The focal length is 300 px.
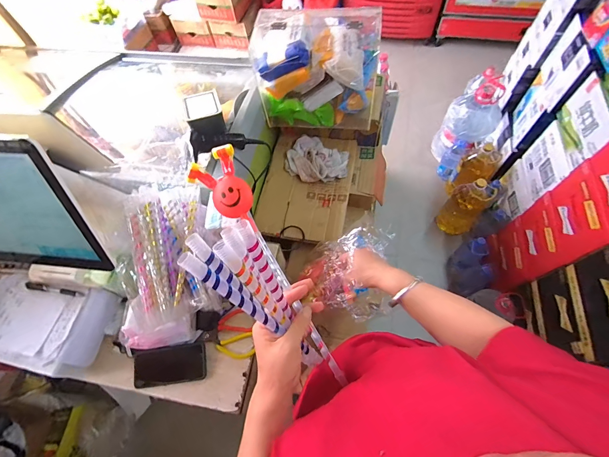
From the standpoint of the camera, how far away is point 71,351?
0.60 metres

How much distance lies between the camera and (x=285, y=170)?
3.095 ft

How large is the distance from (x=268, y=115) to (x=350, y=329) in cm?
64.9

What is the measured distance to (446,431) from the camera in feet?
0.78

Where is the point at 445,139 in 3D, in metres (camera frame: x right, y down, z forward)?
(0.774, -0.486, 1.652)

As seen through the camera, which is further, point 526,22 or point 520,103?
point 526,22

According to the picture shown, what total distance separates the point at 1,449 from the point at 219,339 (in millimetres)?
995

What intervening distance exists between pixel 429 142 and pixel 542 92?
65.2cm

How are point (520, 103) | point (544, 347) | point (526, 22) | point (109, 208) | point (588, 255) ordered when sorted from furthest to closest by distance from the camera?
point (526, 22)
point (520, 103)
point (588, 255)
point (109, 208)
point (544, 347)

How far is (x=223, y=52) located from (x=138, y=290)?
8.245ft

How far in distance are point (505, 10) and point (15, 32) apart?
2.78 m

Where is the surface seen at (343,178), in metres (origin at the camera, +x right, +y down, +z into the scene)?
(0.121, -0.153, 0.923)

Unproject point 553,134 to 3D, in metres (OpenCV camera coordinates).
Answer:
(0.961, -0.361, 1.159)

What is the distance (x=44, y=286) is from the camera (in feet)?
2.13

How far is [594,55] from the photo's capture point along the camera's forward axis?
101.0 centimetres

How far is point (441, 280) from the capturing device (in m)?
1.49

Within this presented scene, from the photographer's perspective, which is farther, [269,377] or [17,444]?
[17,444]

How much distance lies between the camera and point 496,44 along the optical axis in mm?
2102

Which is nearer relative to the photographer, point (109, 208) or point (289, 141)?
point (109, 208)

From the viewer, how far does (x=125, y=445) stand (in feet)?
3.65

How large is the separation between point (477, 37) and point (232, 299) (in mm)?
2666

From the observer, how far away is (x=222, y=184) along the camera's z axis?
401 millimetres

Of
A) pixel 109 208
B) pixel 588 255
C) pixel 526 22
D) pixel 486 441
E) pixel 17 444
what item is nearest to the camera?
pixel 486 441
